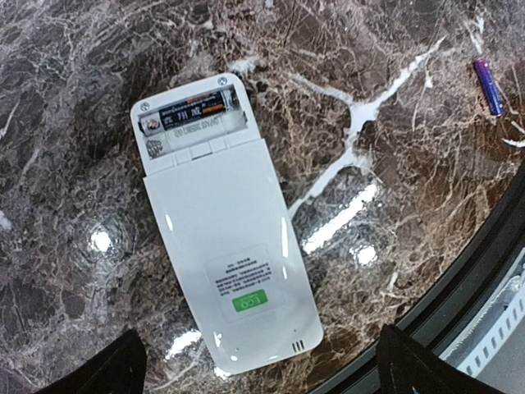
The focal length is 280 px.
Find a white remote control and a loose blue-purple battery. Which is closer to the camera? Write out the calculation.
White remote control: pixel (225, 234), depth ~ 11.7 cm
Loose blue-purple battery: pixel (489, 84), depth ~ 14.0 cm
Compare the depths: 11.7 < 14.0
Closer: white remote control
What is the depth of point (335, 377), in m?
0.14
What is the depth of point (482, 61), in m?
0.14
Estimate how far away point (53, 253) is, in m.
0.12
